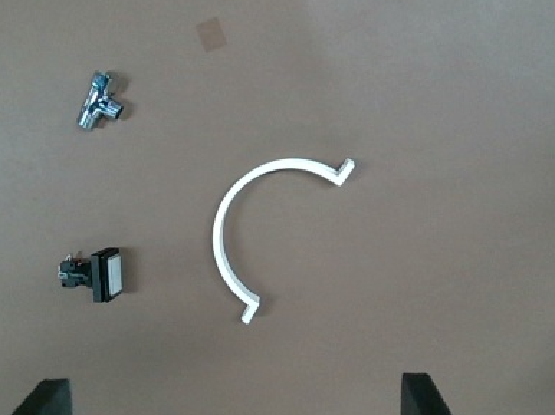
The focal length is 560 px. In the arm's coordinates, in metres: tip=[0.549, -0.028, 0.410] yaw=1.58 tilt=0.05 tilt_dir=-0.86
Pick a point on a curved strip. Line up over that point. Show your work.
Curved strip: at (285, 164)
Going straight down, the gripper lands at: (280, 189)
Offset right in the image ≈ 0.006 m
Offset up in the image ≈ 0.027 m
Image right, in the arm's axes = (cos(yaw), sin(yaw)) = (cos(1.58), sin(1.58)) = (-0.009, 1.000)
Image up, in the arm's axes = (-sin(yaw), cos(yaw)) = (-1.000, -0.009)
Move = offset right × image right + offset up × image up = 0.006 × (-0.009, 1.000) + 0.027 × (-1.000, -0.009) = (-0.027, 0.006) m
Target = tip + move = (0.549, -0.028) + (-0.027, 0.006) = (0.522, -0.022) m
Length of the move = √((-0.027)² + 0.006²) = 0.028 m
Lined up before the move (within 0.02 m)? 0.028 ≥ 0.02, so no
